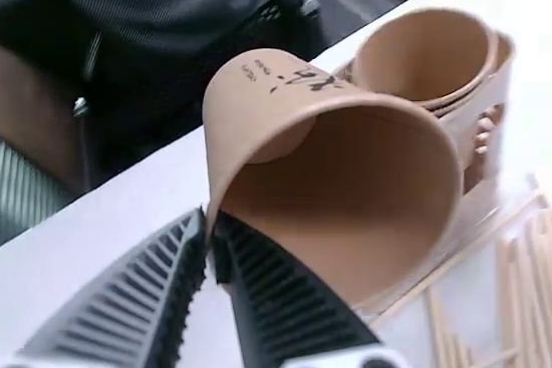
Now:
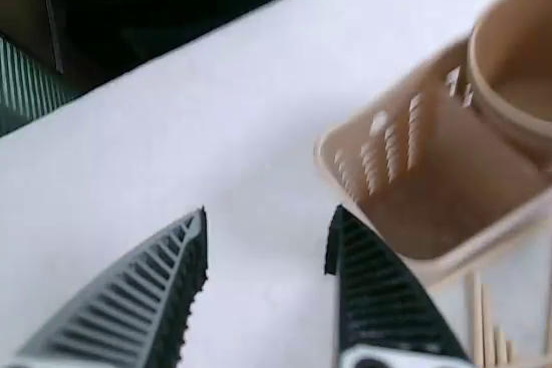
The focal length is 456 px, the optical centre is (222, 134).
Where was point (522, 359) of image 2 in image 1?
[482, 360]
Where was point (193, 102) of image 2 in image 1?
[182, 183]
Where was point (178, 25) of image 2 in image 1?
hidden
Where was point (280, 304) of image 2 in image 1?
hidden
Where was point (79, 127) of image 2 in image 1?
[86, 216]
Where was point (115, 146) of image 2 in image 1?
[116, 227]
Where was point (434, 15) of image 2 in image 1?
hidden
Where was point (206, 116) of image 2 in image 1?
[192, 192]
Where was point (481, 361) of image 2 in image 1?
out of view
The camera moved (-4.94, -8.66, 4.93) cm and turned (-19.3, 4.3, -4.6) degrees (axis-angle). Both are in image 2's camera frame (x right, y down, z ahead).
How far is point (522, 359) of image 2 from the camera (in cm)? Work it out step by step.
Match in image 1: (482, 360)
Lens distortion: small
With the camera's turn undone = (482, 360) rotated by (19.3, -4.3, 4.6) degrees = (405, 202)
Parallax in y = 202 - 359 = -157 px
Pixels from centre = 202 - 134 = 68 px
Depth = (focal length · move down - pixels from centre · move ahead) / parallax = (456 · (-8.66) - 68 · 4.93) / (-157) = (-3948.96 - 335.24) / (-157) = -4284.2 / (-157) = 27.3 cm
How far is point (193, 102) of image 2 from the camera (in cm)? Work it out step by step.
Match in image 1: (182, 183)
Lens distortion: small
With the camera's turn undone = (182, 183) rotated by (19.3, -4.3, 4.6) degrees = (148, 22)
Parallax in y = 22 - 102 = -80 px
Pixels from centre = 22 - 134 = -112 px
Depth = (focal length · move down - pixels from centre · move ahead) / parallax = (456 · (-8.66) - (-112) · 4.93) / (-80) = (-3948.96 - (-552.16)) / (-80) = -3396.8 / (-80) = 42.5 cm
